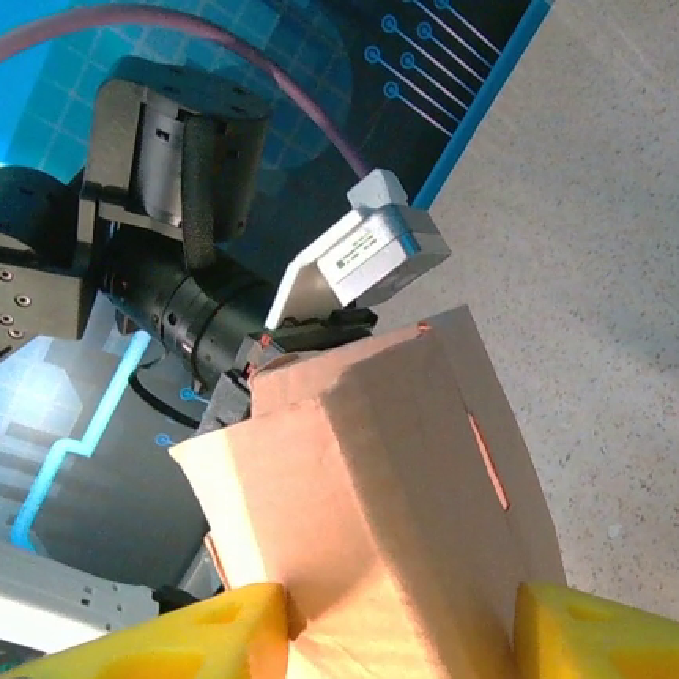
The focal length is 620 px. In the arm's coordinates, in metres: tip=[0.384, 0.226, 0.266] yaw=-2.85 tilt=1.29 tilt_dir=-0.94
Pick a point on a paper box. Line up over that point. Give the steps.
Paper box: pixel (377, 487)
Where the gripper would land: (400, 613)
Offset right in the picture ≈ 0.013 m, ignoring height (the point only appears left of the landing spot because of the viewpoint)
Offset up in the picture ≈ 0.011 m
Picture right, in the arm's axes = (cos(yaw), sin(yaw)) = (cos(-2.85), sin(-2.85)) = (-0.958, -0.287)
Picture up, in the arm's axes = (-sin(yaw), cos(yaw)) = (0.287, -0.958)
Move = offset right × picture right + offset up × picture up = 0.013 × (-0.958, -0.287) + 0.011 × (0.287, -0.958) = (-0.009, -0.014) m
Goal = tip + move = (0.384, 0.226) + (-0.009, -0.014) = (0.375, 0.212) m
Distance to move = √((-0.009)² + (-0.014)²) = 0.017 m
Lined up already (within 0.02 m)? 0.017 < 0.02, so yes
